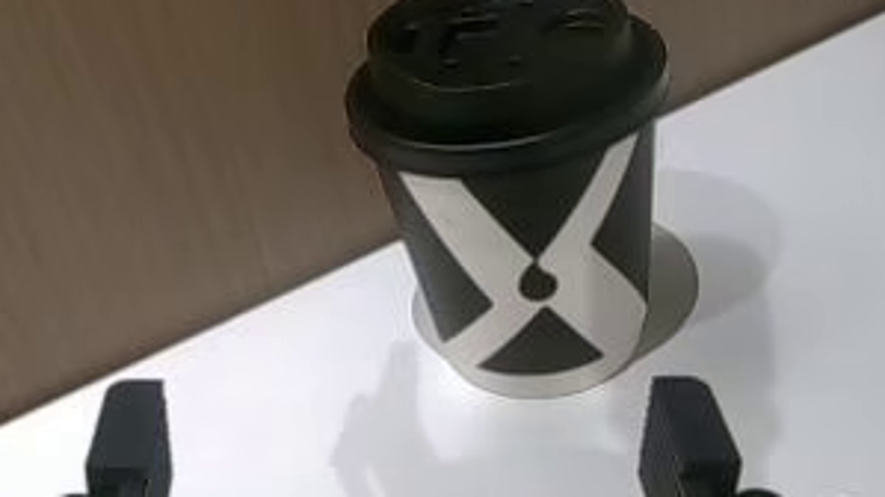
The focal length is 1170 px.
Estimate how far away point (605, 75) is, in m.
0.297
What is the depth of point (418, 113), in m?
0.300
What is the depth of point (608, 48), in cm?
29.7
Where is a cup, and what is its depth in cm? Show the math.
Location: (501, 99)
Edge pixels: (386, 187), (649, 187)
Span in pixels = 649 − 386 = 263 px
Real span ≈ 7.1 cm
Distance from the camera = focal length × real span ÷ span in pixels = 1170 × 7.1 ÷ 263 = 31.6 cm
